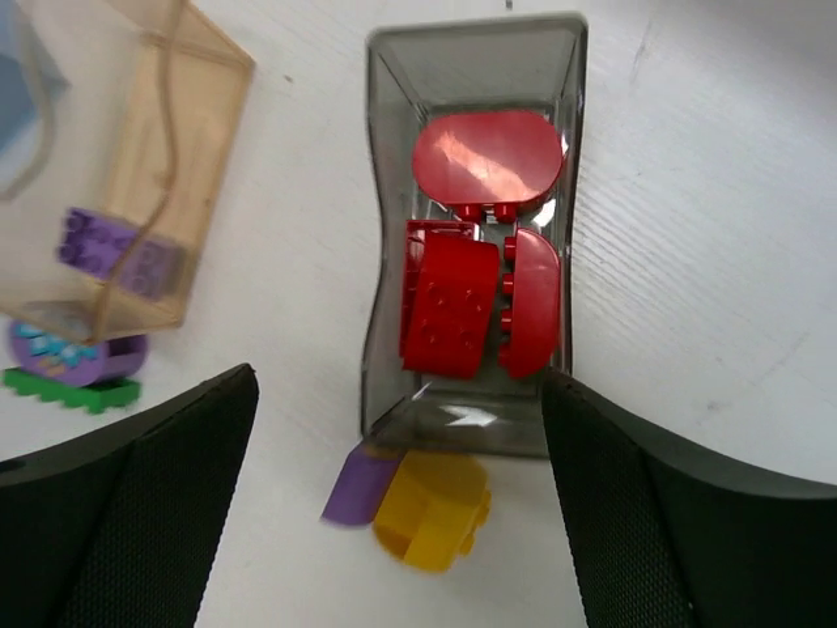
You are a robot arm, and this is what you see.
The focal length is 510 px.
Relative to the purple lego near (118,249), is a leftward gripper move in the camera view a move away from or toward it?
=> toward
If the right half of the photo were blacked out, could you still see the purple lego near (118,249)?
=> yes
